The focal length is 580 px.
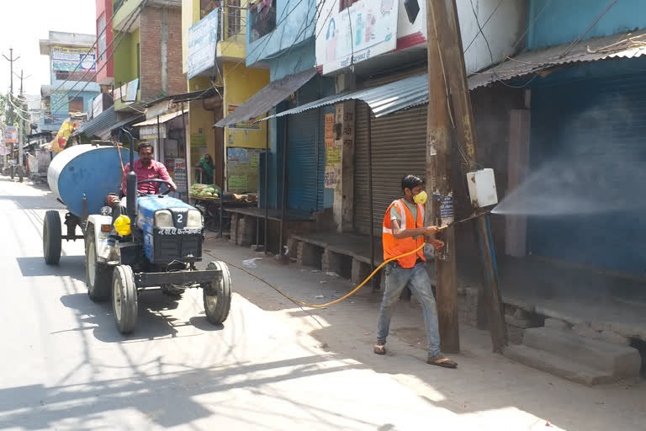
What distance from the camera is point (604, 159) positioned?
7.86 metres

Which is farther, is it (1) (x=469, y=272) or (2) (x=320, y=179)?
(2) (x=320, y=179)

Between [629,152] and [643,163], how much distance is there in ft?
0.77

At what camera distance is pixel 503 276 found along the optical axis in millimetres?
7797

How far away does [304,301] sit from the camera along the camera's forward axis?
8695 mm

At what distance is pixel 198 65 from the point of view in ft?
62.5

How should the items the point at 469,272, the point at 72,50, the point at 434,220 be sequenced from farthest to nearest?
the point at 72,50, the point at 469,272, the point at 434,220

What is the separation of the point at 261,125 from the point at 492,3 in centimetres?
933

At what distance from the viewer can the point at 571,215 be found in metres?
8.34

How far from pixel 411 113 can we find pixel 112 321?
21.2 feet

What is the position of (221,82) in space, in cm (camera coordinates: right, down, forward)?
(-334, -440, 1902)

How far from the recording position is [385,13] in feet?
32.3

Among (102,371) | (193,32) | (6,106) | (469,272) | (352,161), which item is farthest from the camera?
(6,106)

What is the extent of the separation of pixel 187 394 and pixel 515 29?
7196 millimetres

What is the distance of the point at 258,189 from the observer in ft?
54.2

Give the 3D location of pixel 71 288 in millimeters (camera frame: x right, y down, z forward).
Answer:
(-3796, 1100, 8711)

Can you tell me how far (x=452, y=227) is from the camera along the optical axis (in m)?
6.15

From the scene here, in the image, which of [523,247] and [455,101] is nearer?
[455,101]

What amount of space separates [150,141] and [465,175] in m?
20.9

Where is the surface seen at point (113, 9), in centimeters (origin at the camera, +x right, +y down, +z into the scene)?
(-1104, -1086, 3044)

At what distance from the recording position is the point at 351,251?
10.0 metres

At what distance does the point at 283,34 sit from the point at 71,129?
25.8 metres

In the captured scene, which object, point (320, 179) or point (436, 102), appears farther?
point (320, 179)
